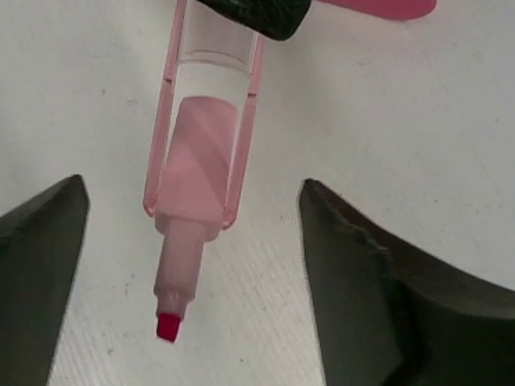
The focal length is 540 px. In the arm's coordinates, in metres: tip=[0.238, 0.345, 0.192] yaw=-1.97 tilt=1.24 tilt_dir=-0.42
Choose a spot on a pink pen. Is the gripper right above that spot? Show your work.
Pink pen: pixel (194, 180)
Spot straight below the gripper: (191, 193)
Gap right in the image ≈ 0.001 m
Gap up in the image ≈ 0.001 m
Image right, in the arm's axes = (cos(yaw), sin(yaw)) = (cos(-1.97), sin(-1.97)) = (-0.389, -0.921)
Image up, in the arm's axes = (-sin(yaw), cos(yaw)) = (0.921, -0.389)
Move = gap right · image right + gap up · image up = 0.001 · (-0.389, -0.921) + 0.001 · (0.921, -0.389) = (0.001, -0.001) m
Goal = tip + move = (0.238, 0.345) + (0.001, -0.001) = (0.239, 0.344) m
Length of the move = √(0.001² + (-0.001)²) = 0.001 m
Lined up (within 0.02 m)? 0.001 < 0.02, so yes
